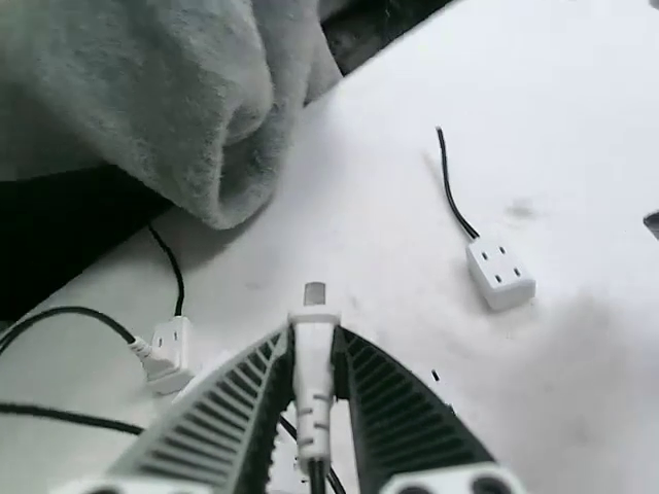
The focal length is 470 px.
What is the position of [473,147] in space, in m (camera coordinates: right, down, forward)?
(0.118, -0.073, 0.361)

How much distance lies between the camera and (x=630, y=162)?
325 millimetres

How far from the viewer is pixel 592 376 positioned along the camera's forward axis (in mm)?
248

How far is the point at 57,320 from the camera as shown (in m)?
0.35

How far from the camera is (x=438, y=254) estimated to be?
310mm

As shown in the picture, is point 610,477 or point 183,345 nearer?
point 610,477

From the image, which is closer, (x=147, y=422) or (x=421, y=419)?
(x=421, y=419)

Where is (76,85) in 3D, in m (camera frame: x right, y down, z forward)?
(-0.145, -0.093, 0.279)

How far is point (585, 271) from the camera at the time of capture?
285 mm

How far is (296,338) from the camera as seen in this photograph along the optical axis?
0.13 metres

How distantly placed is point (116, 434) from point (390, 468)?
10.29 inches

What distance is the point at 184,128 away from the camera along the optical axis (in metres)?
0.30

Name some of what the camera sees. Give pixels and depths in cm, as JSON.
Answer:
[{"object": "white plug", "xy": [312, 377], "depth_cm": 12.0}]

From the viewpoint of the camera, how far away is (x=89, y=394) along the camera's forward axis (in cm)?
31.2

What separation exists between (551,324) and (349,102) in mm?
253

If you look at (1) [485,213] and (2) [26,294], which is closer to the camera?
(1) [485,213]

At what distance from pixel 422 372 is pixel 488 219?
0.12 meters

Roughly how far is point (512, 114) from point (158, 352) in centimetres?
31.6
